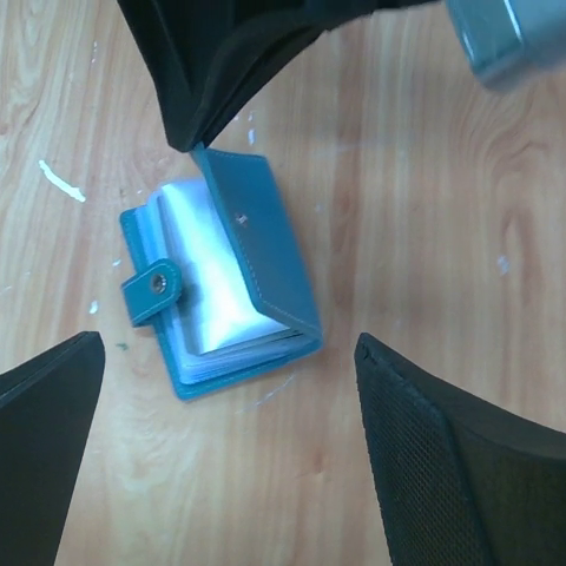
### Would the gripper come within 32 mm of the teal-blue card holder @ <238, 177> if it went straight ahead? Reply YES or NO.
YES

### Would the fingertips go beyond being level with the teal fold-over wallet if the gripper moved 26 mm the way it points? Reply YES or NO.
NO

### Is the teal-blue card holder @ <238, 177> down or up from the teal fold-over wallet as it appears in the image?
up

